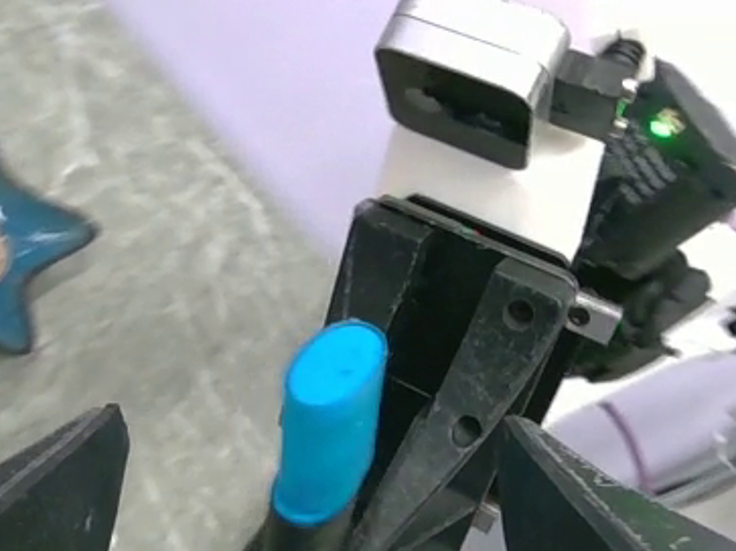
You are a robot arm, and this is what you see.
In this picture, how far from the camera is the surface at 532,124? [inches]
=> 7.6 inches
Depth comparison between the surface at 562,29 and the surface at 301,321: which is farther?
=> the surface at 301,321
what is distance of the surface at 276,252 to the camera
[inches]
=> 31.7 inches
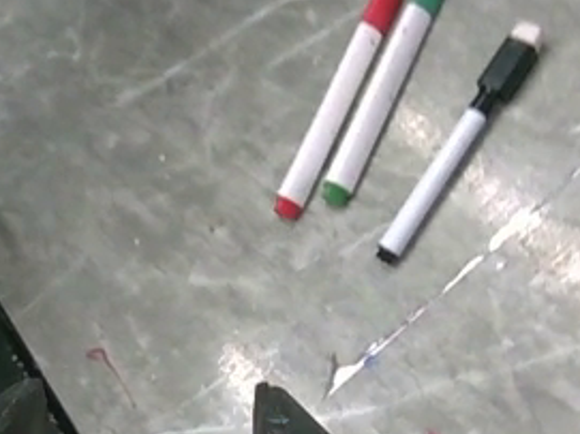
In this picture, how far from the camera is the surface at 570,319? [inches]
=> 12.9 inches
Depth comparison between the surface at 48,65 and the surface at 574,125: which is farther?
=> the surface at 48,65
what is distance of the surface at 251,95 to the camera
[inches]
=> 16.4 inches
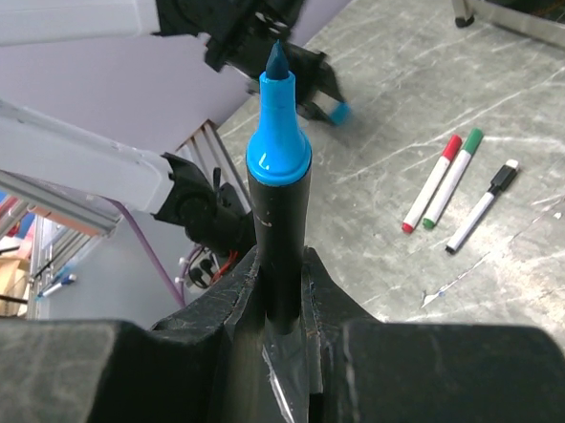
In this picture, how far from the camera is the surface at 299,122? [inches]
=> 23.4 inches
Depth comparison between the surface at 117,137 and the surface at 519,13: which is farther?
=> the surface at 117,137
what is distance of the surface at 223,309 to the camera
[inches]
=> 3.4 inches
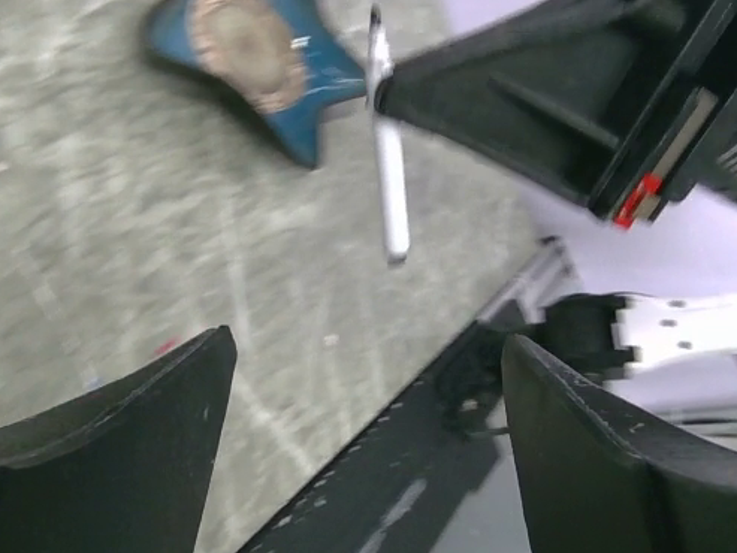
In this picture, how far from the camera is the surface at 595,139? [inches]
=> 7.5 inches
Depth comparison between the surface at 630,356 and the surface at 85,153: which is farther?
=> the surface at 630,356
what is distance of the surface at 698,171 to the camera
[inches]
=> 7.3 inches
